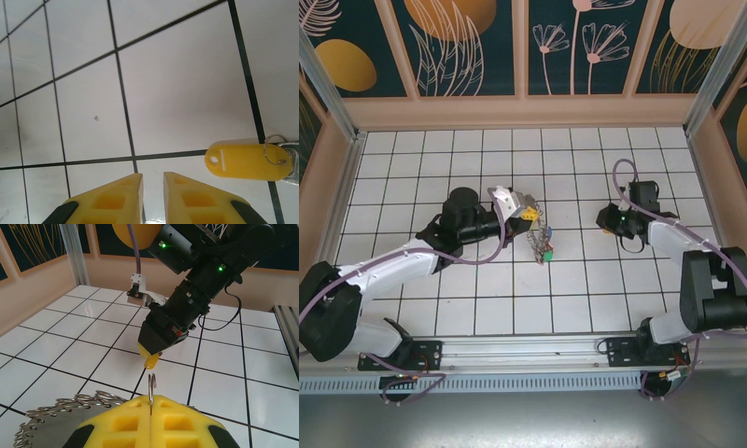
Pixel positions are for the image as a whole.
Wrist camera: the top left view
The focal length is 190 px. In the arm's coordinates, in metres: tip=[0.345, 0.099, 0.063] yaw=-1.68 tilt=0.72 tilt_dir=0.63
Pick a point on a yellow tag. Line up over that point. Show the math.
Yellow tag: at (243, 162)
Going straight down, the gripper lands at: (188, 162)
Error right in the picture ~ 0.037 m
Error up in the picture ~ 0.004 m
Picture right, in the arm's axes = (cos(yaw), sin(yaw)) = (cos(-1.68), sin(-1.68)) = (-0.109, -0.994)
Picture up, in the arm's axes = (-sin(yaw), cos(yaw)) = (0.994, -0.109)
Move = error right * picture right + error up * picture up = 0.037 * (-0.109, -0.994) + 0.004 * (0.994, -0.109) = (0.000, -0.037) m
New position = tip + move = (0.345, 0.099) + (0.000, -0.037) = (0.345, 0.062) m
Length of the move = sqrt(0.000**2 + (-0.037)**2) = 0.037 m
Lined up already (within 0.02 m)? 0.037 >= 0.02, so no
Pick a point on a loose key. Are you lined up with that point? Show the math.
Loose key: at (293, 148)
Going straight down, the gripper lands at: (188, 162)
Error right in the picture ~ 0.063 m
Error up in the picture ~ 0.014 m
Picture right, in the arm's axes = (cos(yaw), sin(yaw)) = (cos(-1.68), sin(-1.68)) = (-0.109, -0.994)
Picture up, in the arm's axes = (-sin(yaw), cos(yaw)) = (0.994, -0.109)
Move = error right * picture right + error up * picture up = 0.063 * (-0.109, -0.994) + 0.014 * (0.994, -0.109) = (0.007, -0.064) m
New position = tip + move = (0.345, 0.099) + (0.007, -0.064) = (0.352, 0.035) m
Length of the move = sqrt(0.007**2 + (-0.064)**2) = 0.064 m
Lined up (within 0.02 m)? 0.064 >= 0.02, so no
